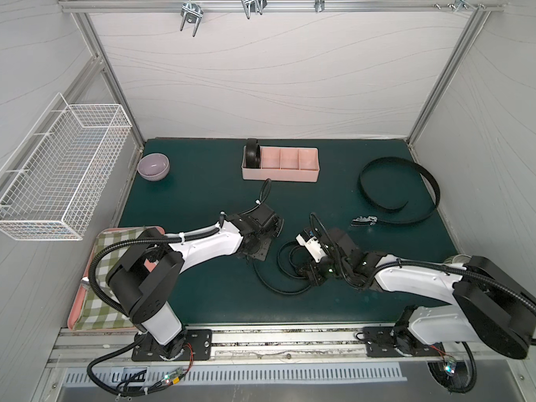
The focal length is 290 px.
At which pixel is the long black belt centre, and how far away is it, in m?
(252, 153), 1.029 m
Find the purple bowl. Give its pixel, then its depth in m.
(153, 167), 1.099 m
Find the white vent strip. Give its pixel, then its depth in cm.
(192, 375), 71.2 cm
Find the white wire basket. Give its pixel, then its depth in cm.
(54, 182), 70.1 cm
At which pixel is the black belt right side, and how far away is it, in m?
(358, 220), 0.956 m
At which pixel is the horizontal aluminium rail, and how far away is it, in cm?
(65, 2), 77.8 cm
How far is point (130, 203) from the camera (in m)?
1.065
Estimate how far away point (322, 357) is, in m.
0.740
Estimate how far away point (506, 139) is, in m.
0.798
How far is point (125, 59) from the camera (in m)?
0.971
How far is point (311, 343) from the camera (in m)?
0.765
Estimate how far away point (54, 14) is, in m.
0.772
